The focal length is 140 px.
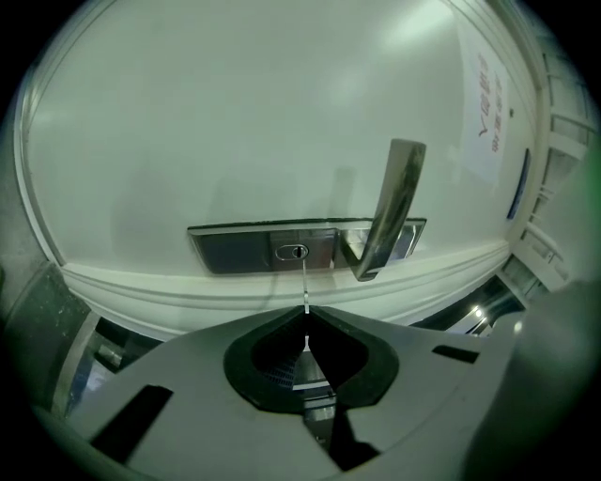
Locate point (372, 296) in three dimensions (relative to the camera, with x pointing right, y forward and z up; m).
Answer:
(0.109, 0.198, -0.089)

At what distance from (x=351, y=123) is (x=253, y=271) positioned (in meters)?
0.20

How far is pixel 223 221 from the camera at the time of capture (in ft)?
0.48

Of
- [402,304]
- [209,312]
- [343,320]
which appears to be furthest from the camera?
[402,304]

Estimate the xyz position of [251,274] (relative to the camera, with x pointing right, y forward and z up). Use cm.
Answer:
(-6.9, 18.6, -4.9)

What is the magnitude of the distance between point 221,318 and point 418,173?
0.28 meters

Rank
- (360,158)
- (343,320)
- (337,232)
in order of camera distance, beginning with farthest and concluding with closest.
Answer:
(337,232) → (360,158) → (343,320)

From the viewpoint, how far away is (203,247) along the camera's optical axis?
154mm

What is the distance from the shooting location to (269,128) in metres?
0.10

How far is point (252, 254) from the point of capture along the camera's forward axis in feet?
0.54

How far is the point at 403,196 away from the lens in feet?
0.27

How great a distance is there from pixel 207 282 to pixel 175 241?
0.244 ft

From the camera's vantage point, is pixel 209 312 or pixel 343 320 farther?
pixel 209 312

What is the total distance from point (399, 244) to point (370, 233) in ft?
0.35

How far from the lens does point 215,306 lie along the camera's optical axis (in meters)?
0.18

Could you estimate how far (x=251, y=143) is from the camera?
0.351ft

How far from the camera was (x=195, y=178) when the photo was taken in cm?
11.6

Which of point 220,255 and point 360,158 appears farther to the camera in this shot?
point 220,255

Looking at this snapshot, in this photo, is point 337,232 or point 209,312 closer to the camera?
point 337,232

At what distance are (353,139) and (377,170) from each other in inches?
1.63

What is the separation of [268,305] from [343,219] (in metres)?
0.15

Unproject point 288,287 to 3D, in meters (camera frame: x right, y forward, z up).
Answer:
(-0.018, 0.187, -0.065)

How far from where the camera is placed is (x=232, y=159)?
11.3 centimetres
